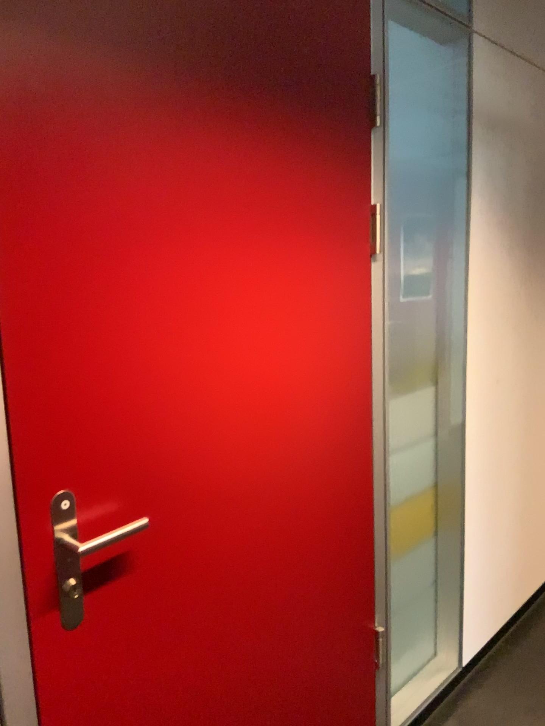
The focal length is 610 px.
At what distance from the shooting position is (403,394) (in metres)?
1.92

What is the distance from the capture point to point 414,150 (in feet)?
6.29

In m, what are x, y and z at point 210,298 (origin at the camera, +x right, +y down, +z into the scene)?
(-0.12, -0.11, 1.17)

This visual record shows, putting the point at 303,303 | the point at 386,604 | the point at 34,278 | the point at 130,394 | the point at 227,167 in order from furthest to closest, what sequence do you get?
1. the point at 386,604
2. the point at 303,303
3. the point at 227,167
4. the point at 130,394
5. the point at 34,278

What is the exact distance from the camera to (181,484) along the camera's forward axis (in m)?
1.15

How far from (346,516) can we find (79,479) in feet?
2.55

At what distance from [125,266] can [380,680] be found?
1410 mm

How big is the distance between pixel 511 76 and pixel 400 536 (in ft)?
5.20

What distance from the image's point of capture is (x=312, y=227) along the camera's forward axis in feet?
4.47

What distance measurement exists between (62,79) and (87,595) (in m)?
0.83

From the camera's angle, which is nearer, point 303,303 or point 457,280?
point 303,303

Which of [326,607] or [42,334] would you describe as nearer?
[42,334]

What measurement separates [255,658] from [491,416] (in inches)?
48.6

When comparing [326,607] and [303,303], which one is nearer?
[303,303]

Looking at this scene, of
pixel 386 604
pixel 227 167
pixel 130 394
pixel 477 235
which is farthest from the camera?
pixel 477 235

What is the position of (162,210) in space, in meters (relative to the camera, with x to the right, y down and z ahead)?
(-0.19, -0.25, 1.07)

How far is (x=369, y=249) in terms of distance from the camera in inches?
60.1

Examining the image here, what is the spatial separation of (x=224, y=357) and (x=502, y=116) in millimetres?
1471

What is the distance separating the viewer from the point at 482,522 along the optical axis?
2.24 metres

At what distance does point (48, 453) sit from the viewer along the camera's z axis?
950 millimetres

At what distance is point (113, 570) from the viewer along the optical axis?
105cm

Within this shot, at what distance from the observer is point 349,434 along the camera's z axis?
1.53 metres

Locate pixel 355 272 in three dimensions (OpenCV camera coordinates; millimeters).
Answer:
(204, -202, 1488)
